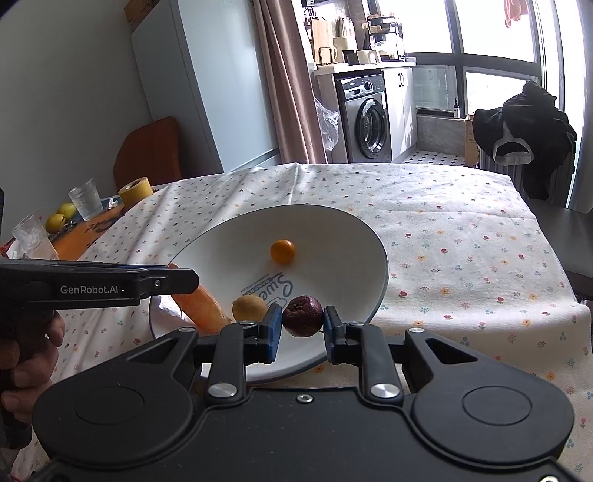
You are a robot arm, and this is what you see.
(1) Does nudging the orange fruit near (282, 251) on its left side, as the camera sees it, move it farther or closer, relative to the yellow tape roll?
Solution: farther
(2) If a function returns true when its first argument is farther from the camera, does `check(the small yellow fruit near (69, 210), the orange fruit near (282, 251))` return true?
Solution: yes
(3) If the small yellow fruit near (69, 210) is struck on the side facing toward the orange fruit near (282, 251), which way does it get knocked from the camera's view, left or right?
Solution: left
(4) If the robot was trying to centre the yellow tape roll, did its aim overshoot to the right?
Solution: yes
